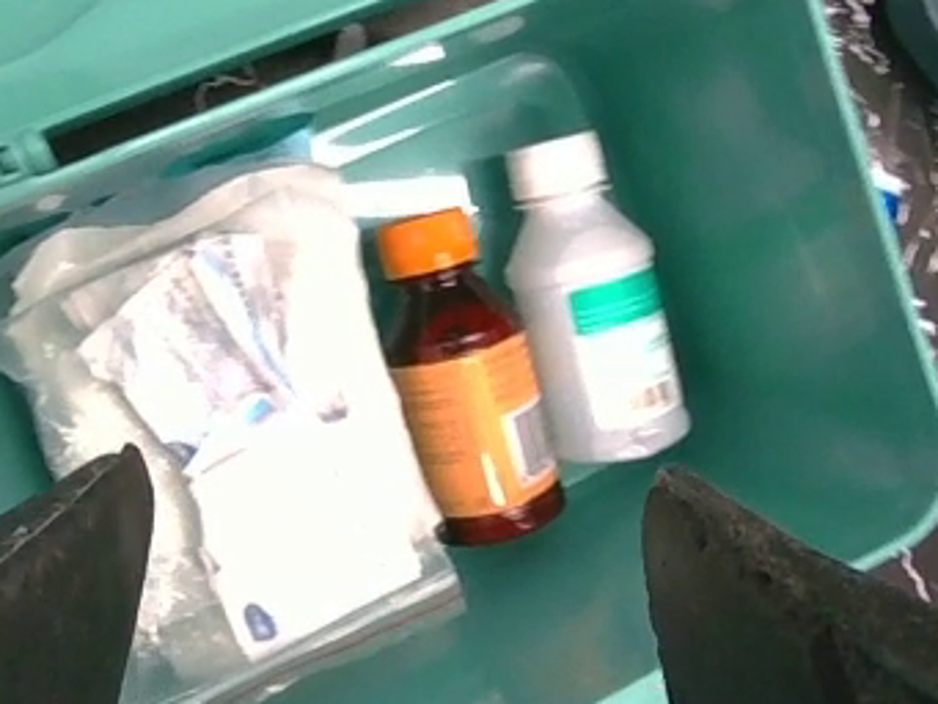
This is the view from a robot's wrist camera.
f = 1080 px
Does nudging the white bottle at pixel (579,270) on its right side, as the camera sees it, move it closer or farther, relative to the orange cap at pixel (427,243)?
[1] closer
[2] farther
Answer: 1
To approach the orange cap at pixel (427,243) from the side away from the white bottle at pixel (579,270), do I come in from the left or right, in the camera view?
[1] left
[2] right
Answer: 1
